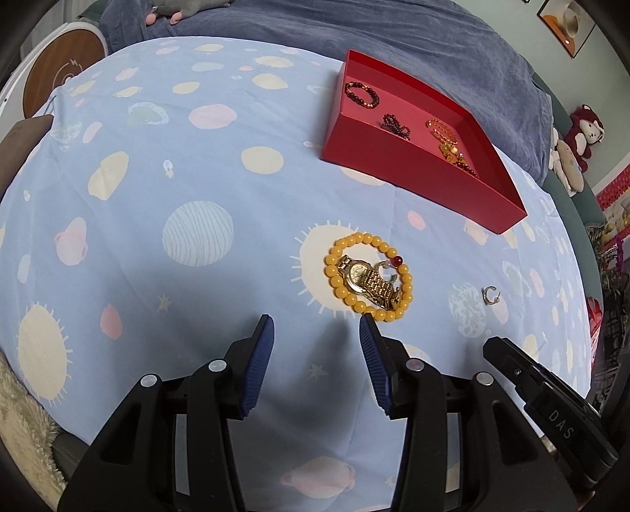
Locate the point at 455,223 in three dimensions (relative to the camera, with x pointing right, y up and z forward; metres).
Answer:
(0.141, 0.033, 0.213)

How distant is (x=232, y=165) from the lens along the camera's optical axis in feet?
0.545

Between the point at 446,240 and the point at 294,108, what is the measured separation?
200mm

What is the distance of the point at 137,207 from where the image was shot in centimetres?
13.0

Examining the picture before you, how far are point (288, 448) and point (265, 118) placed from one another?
25.8 cm

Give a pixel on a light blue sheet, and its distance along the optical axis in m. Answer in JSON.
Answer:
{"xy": [197, 166], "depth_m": 0.157}

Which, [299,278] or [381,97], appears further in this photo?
[381,97]

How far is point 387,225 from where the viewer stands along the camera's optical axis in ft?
0.598

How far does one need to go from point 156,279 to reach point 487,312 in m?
0.258

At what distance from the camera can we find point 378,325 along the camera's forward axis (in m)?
0.144

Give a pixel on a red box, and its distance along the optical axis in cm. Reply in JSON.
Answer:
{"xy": [414, 166], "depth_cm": 18.3}

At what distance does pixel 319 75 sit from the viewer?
28.4cm

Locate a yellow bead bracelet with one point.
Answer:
(368, 276)

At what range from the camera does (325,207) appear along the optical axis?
0.173 metres

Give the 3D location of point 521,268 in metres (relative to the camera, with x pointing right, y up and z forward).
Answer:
(0.264, -0.016, 0.228)

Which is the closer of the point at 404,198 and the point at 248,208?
the point at 248,208

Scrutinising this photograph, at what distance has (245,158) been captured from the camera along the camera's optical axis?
0.567 ft

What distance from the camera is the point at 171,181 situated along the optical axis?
14.6cm

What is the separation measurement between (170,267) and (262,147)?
12.1cm

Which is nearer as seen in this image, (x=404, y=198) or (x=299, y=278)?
(x=299, y=278)
